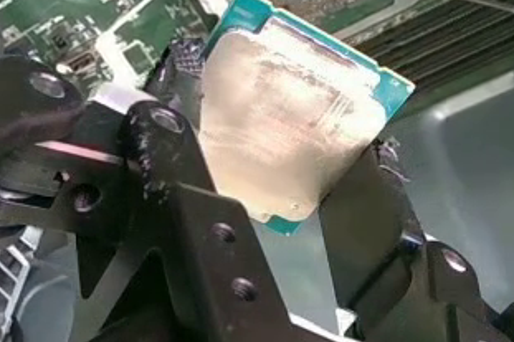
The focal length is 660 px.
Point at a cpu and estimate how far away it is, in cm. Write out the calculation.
Location: (285, 113)
Edges: (201, 73), (352, 161)
Size in pixels = √((352 - 201)² + (161 - 73)²) = 175 px
Physical size ≈ 4.1 cm
Distance from the camera = focal length · physical size / size in pixels = 660 · 4.1 / 175 = 15.5 cm
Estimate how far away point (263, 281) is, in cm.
8.3
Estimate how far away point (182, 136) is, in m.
0.112
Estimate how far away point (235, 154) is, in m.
0.152
